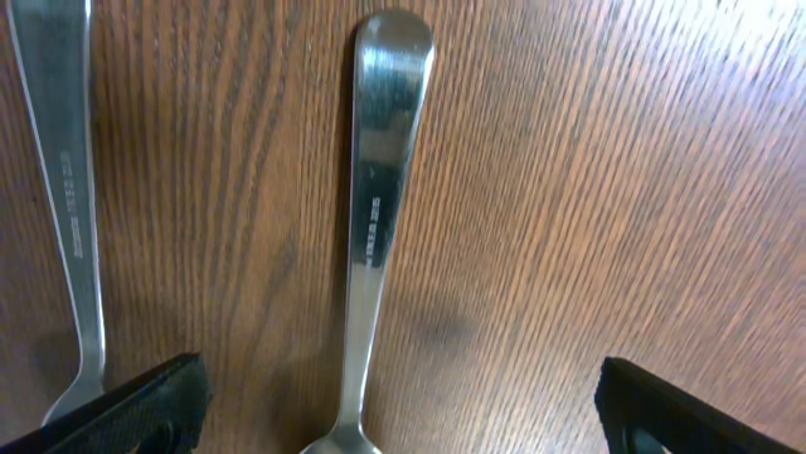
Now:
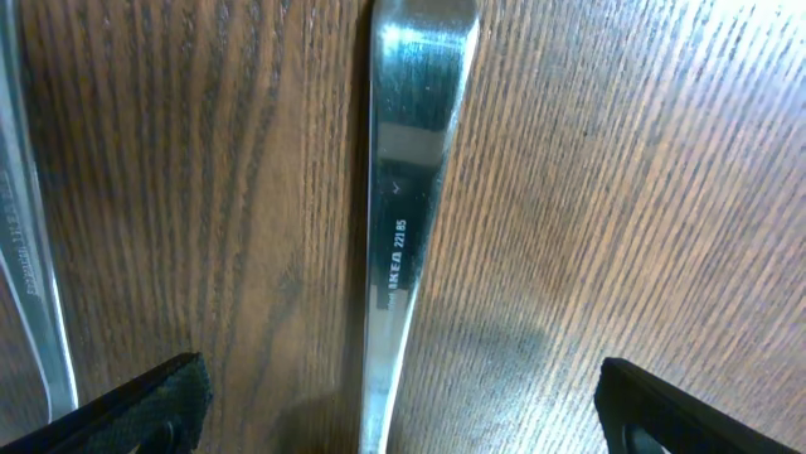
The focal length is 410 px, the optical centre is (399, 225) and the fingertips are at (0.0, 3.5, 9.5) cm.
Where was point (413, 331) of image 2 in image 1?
[387, 295]
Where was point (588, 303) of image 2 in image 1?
[530, 275]
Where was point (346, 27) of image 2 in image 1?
[336, 49]
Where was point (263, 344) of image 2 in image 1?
[263, 306]
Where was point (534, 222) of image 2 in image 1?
[484, 204]
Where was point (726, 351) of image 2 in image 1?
[646, 318]
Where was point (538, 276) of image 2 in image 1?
[488, 251]
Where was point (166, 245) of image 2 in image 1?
[188, 218]
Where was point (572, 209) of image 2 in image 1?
[513, 195]
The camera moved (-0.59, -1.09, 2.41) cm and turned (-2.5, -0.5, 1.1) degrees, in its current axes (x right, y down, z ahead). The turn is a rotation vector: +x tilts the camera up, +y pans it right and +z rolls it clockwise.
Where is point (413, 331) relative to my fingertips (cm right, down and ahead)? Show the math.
In image 1: (387, 295)
Lens distortion: small
With the camera's turn undone = (387, 295) rotated by (2.5, 0.5, -1.1) degrees = (392, 277)
Shift in y = 277 − 331 = -54 px
Pixels from centre = 277 − 225 = 52 px
Depth = (focal length × move down − pixels from centre × move ahead) / shift = (410 × (-1.09) − 52 × 2.41) / (-54) = (-446.9 − 125.32) / (-54) = -572.22 / (-54) = 10.6 cm
Right of the camera = (x − centre x) × depth / focal length = (413 − 399) × 10.6 / 410 = 0.4 cm
Down from the camera = (y − centre y) × depth / focal length = (331 − 225) × 10.6 / 410 = 2.7 cm
Offset = (right, down, depth) − fingertips = (0.4, 2.7, 10.6) − (0.0, 3.5, 9.5) = (0.4, -0.8, 1.1) cm
Between the fingers? maybe
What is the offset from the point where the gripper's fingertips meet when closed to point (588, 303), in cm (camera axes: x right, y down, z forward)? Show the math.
In image 1: (530, 275)
Lens distortion: small
With the camera's turn undone = (530, 275) rotated by (2.5, 0.5, -1.1) degrees = (534, 254)
Shift in x = 534 − 588 = -54 px
Pixels from centre = 534 − 399 = 135 px
Depth = (focal length × move right − pixels from centre × move ahead) / shift = (410 × (-0.59) − 135 × 2.41) / (-54) = (-241.9 − 325.35) / (-54) = -567.25 / (-54) = 10.5 cm
Right of the camera = (x − centre x) × depth / focal length = (588 − 399) × 10.5 / 410 = 4.8 cm
Down from the camera = (y − centre y) × depth / focal length = (303 − 225) × 10.5 / 410 = 2.0 cm
Offset = (right, down, depth) − fingertips = (4.8, 2.0, 10.5) − (0.0, 3.5, 9.5) = (4.8, -1.5, 1.0) cm
Between the fingers? no
